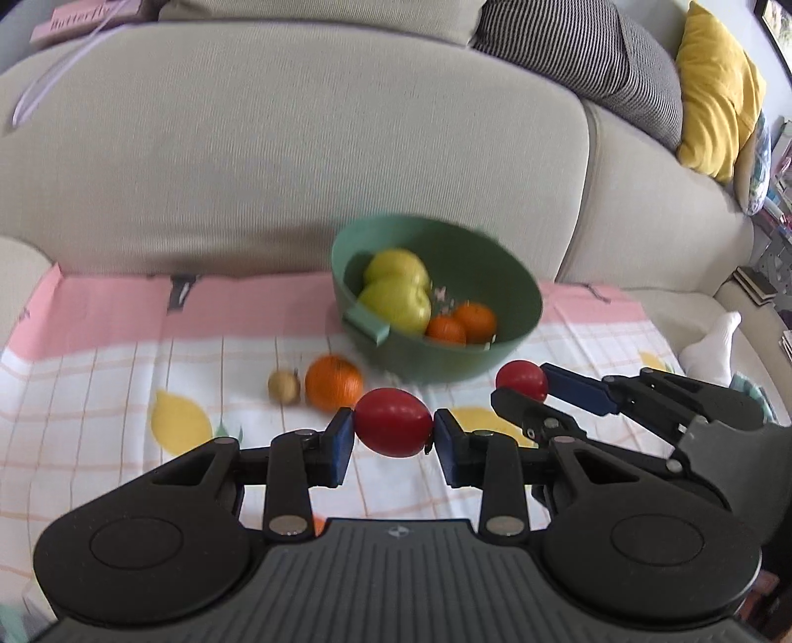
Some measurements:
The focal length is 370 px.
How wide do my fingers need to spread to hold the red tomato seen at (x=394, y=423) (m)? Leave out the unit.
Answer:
0.031
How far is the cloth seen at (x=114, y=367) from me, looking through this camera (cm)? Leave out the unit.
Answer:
25.3
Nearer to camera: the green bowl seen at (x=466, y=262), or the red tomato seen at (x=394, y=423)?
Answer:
red tomato
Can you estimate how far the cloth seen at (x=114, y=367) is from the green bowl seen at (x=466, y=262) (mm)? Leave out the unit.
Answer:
373
